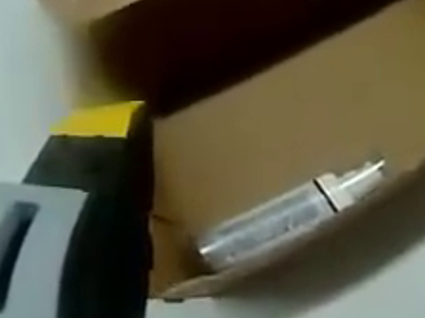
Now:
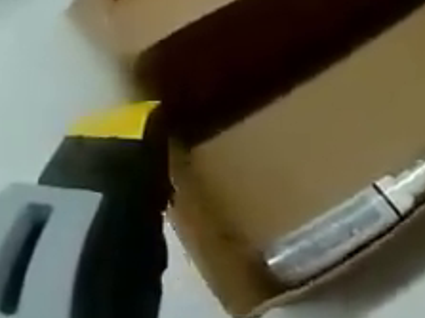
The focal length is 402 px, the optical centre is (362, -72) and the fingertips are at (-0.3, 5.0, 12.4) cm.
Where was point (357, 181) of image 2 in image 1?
[302, 174]
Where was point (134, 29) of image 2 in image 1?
[95, 3]
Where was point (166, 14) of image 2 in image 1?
out of view
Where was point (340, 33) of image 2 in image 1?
[301, 26]
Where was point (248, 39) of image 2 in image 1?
[204, 21]
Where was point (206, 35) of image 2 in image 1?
[162, 15]
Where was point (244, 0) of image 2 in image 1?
out of view
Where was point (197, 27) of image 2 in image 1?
[149, 5]
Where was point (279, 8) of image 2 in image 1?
out of view
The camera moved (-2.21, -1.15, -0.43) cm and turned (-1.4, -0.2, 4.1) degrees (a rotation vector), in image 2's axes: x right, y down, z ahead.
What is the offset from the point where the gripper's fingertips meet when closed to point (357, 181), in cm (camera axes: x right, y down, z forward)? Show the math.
Same point in image 1: (302, 174)
Lens distortion: too large to triangulate
Depth by eye: about 22.1 cm
Right of the camera: about -0.3 cm
Down from the camera: about 16.2 cm
From the fingertips = (right, down, depth) - fingertips = (-0.3, 16.2, 22.1) - (-0.3, 5.0, 12.4) = (0.0, 11.2, 9.7) cm
Between the fingers? no
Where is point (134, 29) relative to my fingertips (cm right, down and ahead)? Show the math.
Same point in image 1: (95, 3)
Lens distortion: too large to triangulate
Depth by eye: about 22.8 cm
Right of the camera: about -15.0 cm
Down from the camera: about 6.6 cm
From the fingertips = (right, down, depth) - fingertips = (-15.0, 6.6, 22.8) - (-0.3, 5.0, 12.4) = (-14.7, 1.6, 10.4) cm
Between the fingers? no
